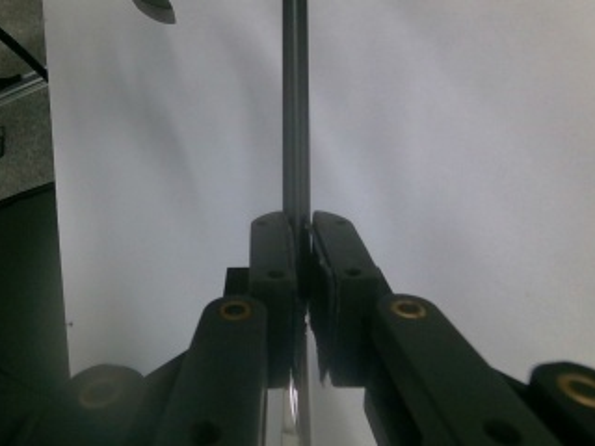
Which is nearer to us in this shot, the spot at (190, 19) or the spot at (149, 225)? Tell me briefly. The spot at (149, 225), by the look of it.
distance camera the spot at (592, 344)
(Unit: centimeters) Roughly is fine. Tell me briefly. I'd say 15 cm.
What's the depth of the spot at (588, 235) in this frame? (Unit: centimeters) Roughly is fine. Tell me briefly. I'd say 16 cm.
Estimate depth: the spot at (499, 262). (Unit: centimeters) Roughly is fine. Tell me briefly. I'd estimate 16 cm.
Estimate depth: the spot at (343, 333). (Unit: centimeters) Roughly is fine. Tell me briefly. The depth is 8 cm.
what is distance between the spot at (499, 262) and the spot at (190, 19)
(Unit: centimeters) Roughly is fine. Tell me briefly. ~21 cm
